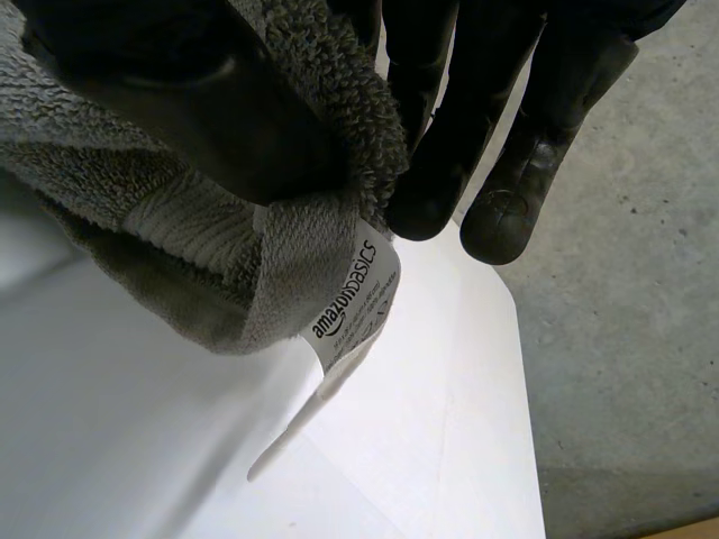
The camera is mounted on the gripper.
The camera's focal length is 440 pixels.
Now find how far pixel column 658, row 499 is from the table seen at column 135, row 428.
Approximately 0.986 m.
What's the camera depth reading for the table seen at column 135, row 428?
That's 0.150 m.
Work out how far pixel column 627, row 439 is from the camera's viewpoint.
Around 0.776 m.
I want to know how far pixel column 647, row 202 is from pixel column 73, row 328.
roughly 0.705 m
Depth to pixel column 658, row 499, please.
Pixel column 658, row 499 sits about 0.807 m away.
